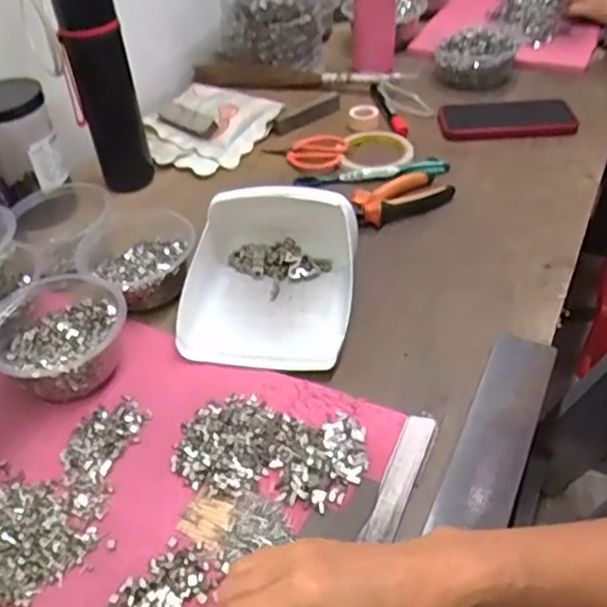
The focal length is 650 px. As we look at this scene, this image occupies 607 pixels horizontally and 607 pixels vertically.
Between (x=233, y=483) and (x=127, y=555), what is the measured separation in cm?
8.6

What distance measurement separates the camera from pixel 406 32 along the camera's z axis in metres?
1.077

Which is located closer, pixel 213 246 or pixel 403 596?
pixel 403 596

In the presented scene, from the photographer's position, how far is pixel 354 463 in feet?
1.590

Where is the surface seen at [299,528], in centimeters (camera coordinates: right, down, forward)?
(-0.3, 15.3, 45.2)

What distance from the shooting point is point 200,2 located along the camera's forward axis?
105.0 cm

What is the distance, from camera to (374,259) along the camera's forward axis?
0.663 meters

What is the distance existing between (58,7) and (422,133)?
46.7 cm

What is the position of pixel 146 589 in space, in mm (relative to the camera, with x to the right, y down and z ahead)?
(-101, 183, 421)

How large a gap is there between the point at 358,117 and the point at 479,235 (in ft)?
0.921

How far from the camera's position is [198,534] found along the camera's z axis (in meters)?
0.452

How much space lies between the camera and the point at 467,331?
60.3 centimetres

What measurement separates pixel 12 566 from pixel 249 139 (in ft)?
1.940

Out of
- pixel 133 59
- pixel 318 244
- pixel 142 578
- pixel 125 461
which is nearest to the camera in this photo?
pixel 142 578

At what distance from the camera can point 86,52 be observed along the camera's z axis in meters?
0.686

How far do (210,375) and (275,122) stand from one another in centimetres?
43.6

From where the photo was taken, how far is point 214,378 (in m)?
0.555

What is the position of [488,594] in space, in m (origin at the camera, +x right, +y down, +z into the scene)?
(0.095, 0.151, 0.349)

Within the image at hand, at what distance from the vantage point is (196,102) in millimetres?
912

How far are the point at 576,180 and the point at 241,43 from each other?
0.540m

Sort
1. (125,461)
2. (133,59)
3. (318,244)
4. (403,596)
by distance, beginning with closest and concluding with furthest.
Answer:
(403,596), (125,461), (318,244), (133,59)

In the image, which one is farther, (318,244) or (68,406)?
(318,244)
